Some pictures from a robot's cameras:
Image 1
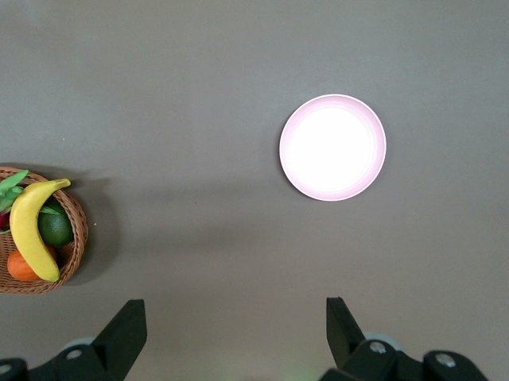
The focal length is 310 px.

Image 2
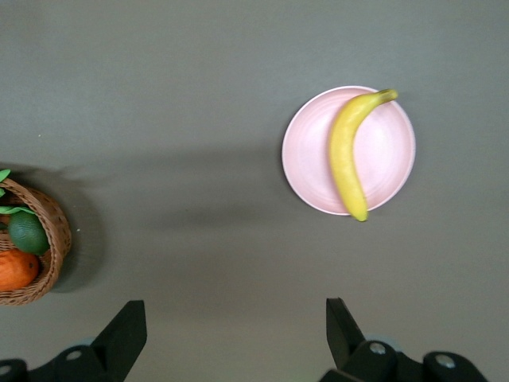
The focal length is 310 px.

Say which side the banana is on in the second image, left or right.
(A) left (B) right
B
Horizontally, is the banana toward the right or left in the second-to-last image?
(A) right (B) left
B
